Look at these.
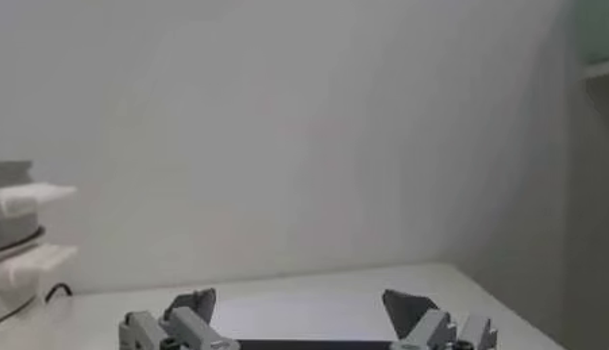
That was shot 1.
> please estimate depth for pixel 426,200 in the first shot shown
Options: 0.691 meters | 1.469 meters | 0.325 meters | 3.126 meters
0.691 meters
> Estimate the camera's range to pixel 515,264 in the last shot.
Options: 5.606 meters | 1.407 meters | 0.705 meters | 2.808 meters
0.705 meters
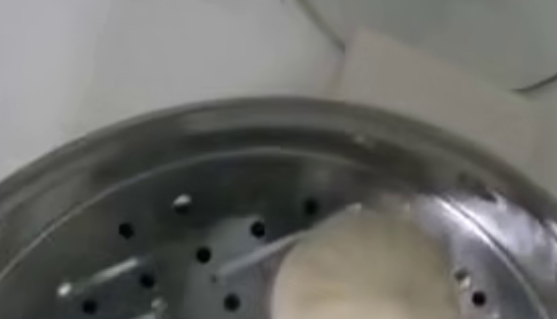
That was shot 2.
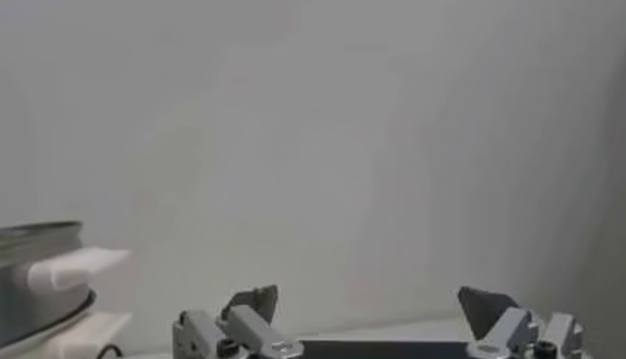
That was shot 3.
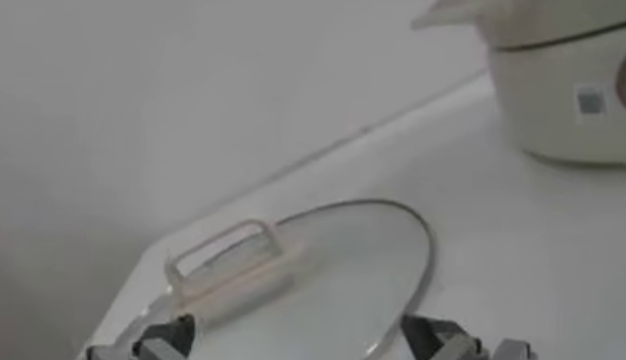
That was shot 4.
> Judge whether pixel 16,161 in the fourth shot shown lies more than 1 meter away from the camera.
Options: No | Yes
No
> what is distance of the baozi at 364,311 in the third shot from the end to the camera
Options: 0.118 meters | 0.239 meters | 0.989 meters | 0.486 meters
0.239 meters
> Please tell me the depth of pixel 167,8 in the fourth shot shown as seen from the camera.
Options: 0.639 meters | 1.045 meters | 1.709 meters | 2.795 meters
0.639 meters
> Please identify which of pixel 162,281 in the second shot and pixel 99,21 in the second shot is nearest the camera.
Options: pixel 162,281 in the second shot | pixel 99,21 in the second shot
pixel 162,281 in the second shot
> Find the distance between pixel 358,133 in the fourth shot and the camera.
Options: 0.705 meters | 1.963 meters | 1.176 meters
0.705 meters
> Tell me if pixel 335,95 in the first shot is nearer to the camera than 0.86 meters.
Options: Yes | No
Yes
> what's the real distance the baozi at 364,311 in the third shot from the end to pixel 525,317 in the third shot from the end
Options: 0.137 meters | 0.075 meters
0.075 meters
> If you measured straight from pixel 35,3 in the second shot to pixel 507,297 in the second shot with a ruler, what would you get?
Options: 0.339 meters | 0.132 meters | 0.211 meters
0.339 meters
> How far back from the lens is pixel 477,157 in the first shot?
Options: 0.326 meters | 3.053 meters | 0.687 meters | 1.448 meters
0.687 meters
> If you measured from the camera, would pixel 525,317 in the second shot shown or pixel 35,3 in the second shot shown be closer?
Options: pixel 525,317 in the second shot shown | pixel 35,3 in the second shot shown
pixel 525,317 in the second shot shown
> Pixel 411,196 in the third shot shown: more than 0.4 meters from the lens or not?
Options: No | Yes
Yes
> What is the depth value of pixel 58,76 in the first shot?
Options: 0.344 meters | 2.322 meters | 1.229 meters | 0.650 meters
0.650 meters
